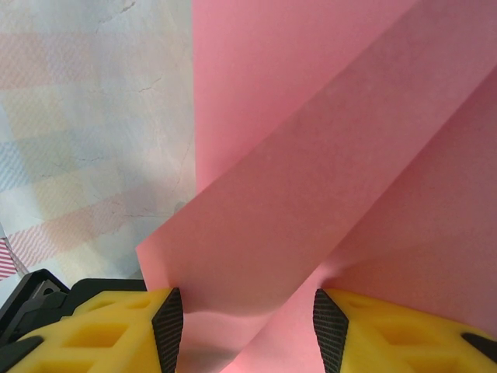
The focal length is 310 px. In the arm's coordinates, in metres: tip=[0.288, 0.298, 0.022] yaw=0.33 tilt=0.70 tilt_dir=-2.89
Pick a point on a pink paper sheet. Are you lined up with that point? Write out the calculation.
Pink paper sheet: pixel (242, 245)
Where the gripper would land if lowered vertically: (249, 302)
Offset right in the image ≈ 0.002 m
Offset up in the image ≈ 0.024 m
Image right, in the arm's axes = (cos(yaw), sin(yaw)) = (cos(0.33), sin(0.33)) = (0.946, 0.324)
Image up, in the arm's axes = (-sin(yaw), cos(yaw)) = (-0.324, 0.946)
Move = offset right × image right + offset up × image up = 0.002 × (0.946, 0.324) + 0.024 × (-0.324, 0.946) = (-0.006, 0.023) m
New position = tip + move = (0.288, 0.298) + (-0.006, 0.023) = (0.282, 0.321) m
Length of the move = √((-0.006)² + 0.023²) = 0.024 m
Lined up (within 0.02 m)? 0.024 ≥ 0.02, so no
